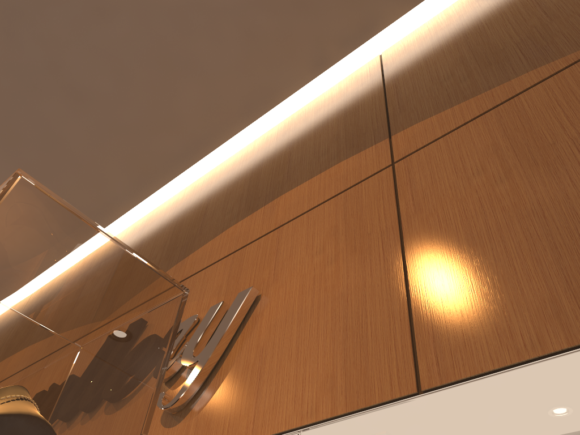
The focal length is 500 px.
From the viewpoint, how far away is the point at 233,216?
2.05 metres

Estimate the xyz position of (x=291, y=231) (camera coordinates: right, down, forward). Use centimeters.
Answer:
(0, 5, 168)

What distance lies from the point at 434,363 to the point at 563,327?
0.81 feet

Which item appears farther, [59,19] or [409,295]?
[59,19]

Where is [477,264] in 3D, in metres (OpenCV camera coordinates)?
(0.40, 0.10, 1.08)

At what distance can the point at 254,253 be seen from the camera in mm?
1752

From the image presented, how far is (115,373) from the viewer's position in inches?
32.9

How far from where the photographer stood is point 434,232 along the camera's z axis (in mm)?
1228

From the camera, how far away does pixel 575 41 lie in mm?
1322

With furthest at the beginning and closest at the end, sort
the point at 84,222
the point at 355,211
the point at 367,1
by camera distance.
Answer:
the point at 367,1
the point at 355,211
the point at 84,222

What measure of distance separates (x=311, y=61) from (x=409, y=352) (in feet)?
4.56

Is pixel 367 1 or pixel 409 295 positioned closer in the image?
pixel 409 295

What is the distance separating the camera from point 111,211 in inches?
109

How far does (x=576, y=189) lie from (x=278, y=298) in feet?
2.72

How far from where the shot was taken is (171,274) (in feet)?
6.88

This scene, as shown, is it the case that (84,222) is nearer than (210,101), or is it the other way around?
(84,222)

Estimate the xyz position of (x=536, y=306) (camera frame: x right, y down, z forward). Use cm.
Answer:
(46, 16, 93)

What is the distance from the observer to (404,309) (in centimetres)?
114

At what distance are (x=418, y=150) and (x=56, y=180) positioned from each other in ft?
6.52

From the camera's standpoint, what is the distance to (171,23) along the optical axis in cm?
202

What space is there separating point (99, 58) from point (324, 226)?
1.30 m

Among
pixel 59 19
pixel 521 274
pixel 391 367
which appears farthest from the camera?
pixel 59 19

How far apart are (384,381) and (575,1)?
47.1 inches
